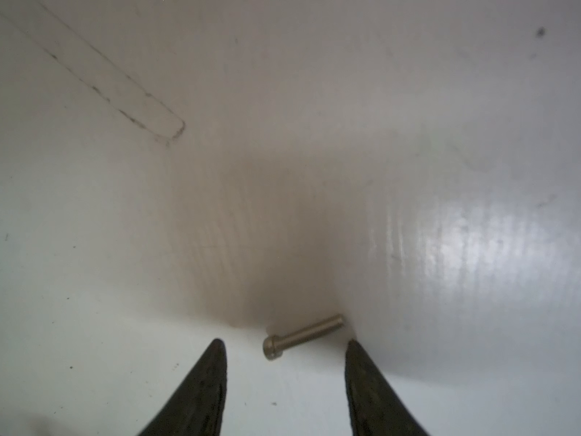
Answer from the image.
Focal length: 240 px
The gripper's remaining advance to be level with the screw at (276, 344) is 0.7 centimeters.
